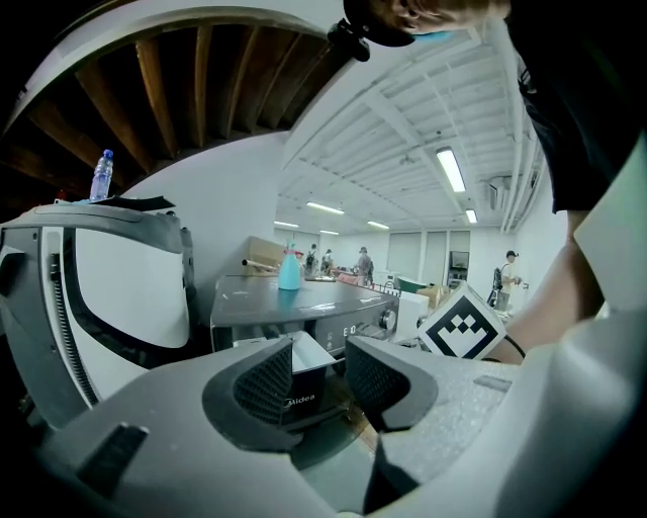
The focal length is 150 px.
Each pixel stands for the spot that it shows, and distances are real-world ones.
the spot at pixel [302, 207] distance from the spot at pixel [304, 125]: 10.3 ft.
the spot at pixel [401, 248] to the spot at pixel [354, 303] straight line: 18.2 ft.
the spot at pixel [378, 183] depth (from camera): 9.7 ft.
the spot at pixel [304, 125] distance from viewpoint: 4.5 ft.
the spot at pixel [302, 207] depth value: 14.7 ft.
the spot at pixel [401, 248] observed depth: 17.2 ft.
sensor-to-spot at pixel [455, 257] distance: 14.1 ft.
camera range to the spot at pixel [354, 303]: 1.5 ft.
